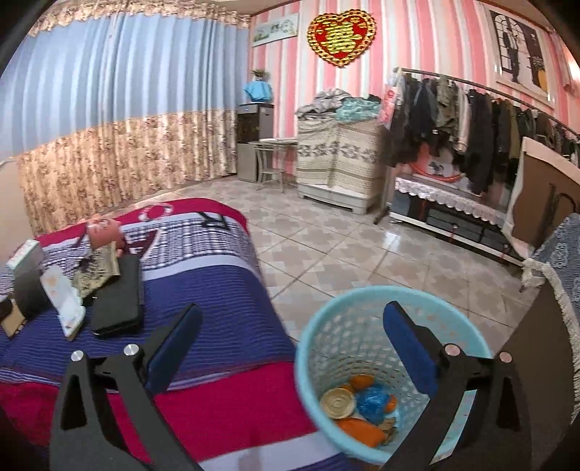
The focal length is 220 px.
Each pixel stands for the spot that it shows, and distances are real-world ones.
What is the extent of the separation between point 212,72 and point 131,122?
117.7cm

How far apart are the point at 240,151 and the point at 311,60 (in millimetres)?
1486

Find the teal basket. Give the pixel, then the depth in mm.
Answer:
(319,348), 263 mm

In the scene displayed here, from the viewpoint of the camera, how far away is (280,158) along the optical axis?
2521mm

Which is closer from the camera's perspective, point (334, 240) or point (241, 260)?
point (241, 260)

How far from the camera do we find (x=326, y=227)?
5.379 ft

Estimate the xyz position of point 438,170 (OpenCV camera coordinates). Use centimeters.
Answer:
(134.6, -61.8, 165.2)

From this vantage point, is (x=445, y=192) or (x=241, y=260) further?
(x=445, y=192)

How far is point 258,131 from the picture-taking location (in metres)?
2.49

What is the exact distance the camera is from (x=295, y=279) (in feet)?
3.60

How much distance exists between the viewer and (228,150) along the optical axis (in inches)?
108.40

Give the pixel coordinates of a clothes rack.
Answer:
(471, 127)

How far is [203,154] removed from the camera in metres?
2.53

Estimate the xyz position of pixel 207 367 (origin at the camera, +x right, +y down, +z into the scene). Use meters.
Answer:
(-0.079, 0.122, 0.175)

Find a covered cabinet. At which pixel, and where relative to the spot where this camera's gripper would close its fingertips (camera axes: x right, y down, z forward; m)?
(337,156), offset (0.399, -0.731, 1.664)

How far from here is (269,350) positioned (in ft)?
0.68

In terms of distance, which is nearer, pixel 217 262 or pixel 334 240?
pixel 217 262

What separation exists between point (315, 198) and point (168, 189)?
1734mm

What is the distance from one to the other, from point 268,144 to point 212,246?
7.439 ft

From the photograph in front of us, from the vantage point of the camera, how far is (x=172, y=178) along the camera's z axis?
235.6 cm
